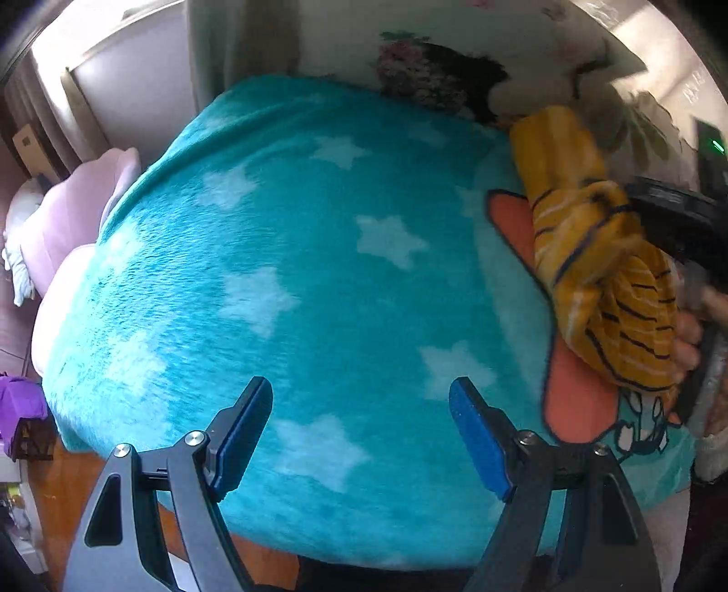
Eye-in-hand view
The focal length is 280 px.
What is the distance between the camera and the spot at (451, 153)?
27.2 cm
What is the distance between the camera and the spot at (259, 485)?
14.2 cm
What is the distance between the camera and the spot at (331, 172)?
23.5 cm
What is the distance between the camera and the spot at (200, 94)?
27.1 cm
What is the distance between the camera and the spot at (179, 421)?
14.7 cm
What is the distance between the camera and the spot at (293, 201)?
21.9 cm
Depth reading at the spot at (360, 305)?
19.5 cm
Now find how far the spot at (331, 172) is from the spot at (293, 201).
4.8 cm
